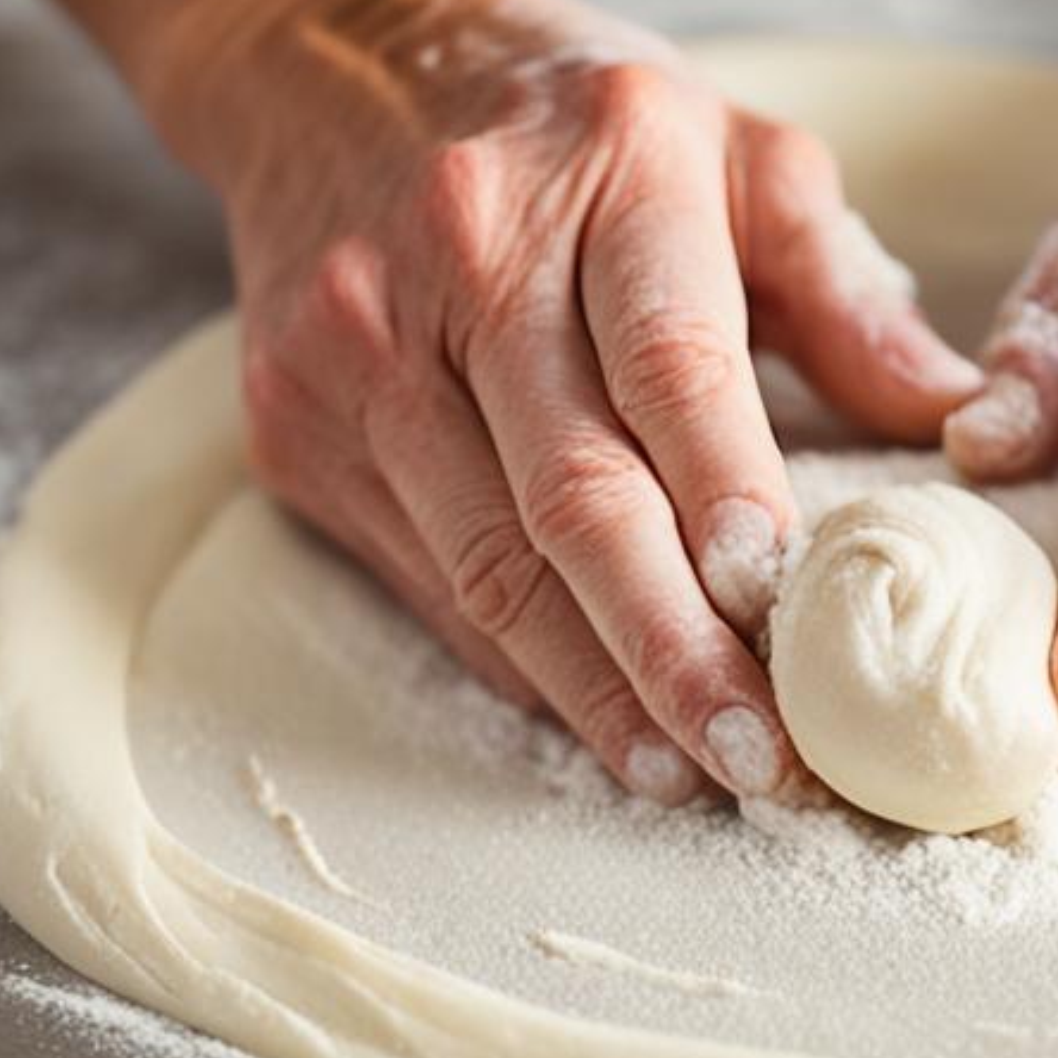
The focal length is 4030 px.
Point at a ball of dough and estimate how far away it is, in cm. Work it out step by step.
Position in the image: (920, 658)
Edges: (887, 492), (956, 832)
Apparent span = √((956 − 887)² + (832 − 492)²) = 347 px
Real span ≈ 6.2 cm
Distance from the camera = focal length × real span ÷ apparent span = 4030 × 6.2 ÷ 347 = 72.0 cm
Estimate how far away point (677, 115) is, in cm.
80.7
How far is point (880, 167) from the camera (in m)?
0.97
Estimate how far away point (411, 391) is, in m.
0.79
